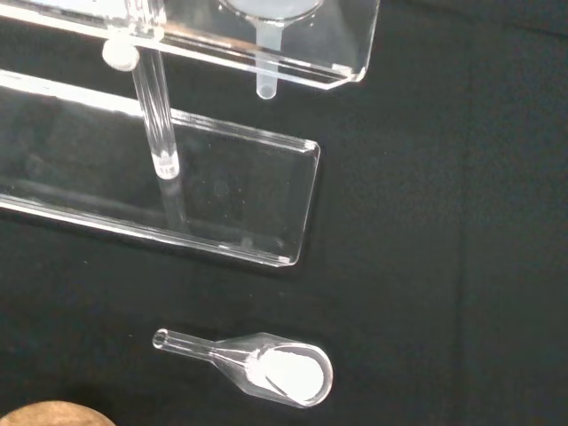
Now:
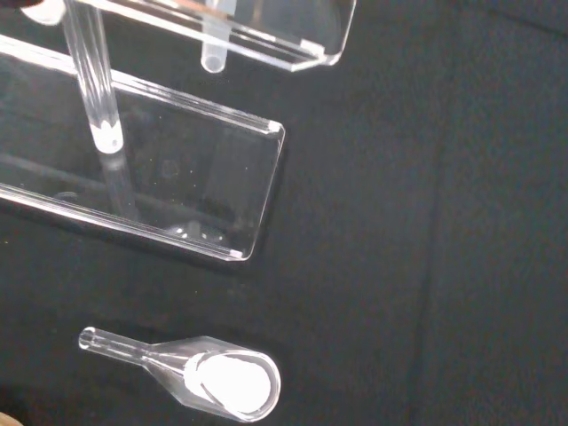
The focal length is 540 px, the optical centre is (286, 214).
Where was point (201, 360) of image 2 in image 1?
[260, 353]
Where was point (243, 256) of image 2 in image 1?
[291, 262]
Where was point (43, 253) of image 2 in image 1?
[117, 268]
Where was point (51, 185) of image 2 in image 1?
[118, 210]
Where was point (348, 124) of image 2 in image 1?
[377, 137]
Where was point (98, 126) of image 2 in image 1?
[159, 156]
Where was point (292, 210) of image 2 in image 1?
[331, 218]
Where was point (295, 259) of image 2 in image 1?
[337, 261]
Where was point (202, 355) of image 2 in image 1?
[261, 349]
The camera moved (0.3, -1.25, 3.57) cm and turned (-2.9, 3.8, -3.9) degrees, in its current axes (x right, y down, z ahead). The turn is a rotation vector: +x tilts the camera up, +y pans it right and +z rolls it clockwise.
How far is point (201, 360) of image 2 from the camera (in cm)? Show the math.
Same point in image 1: (260, 353)
Lens distortion: small
Corrected for the turn = (260, 353) rotated by (2.9, -3.8, 3.9) degrees = (216, 322)
Shift in y = 322 - 360 = -38 px
Pixels from centre = 322 - 214 = 108 px
Depth = (focal length * move down - pixels from centre * move ahead) / shift = (540 * (-1.25) - 108 * 3.57) / (-38) = (-675 - 385.56) / (-38) = -1060.56 / (-38) = 27.9 cm
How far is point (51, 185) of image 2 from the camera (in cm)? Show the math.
Same point in image 1: (118, 210)
Lens distortion: small
Corrected for the turn = (118, 210) rotated by (2.9, -3.8, 3.9) degrees = (79, 169)
Shift in x = 79 - 51 = 28 px
Pixels from centre = 79 - 286 = -207 px
Depth = (focal length * move right - pixels from centre * move ahead) / shift = (540 * 0.3 - (-207) * 3.57) / 28 = (162 - (-738.99)) / 28 = 900.99 / 28 = 32.2 cm
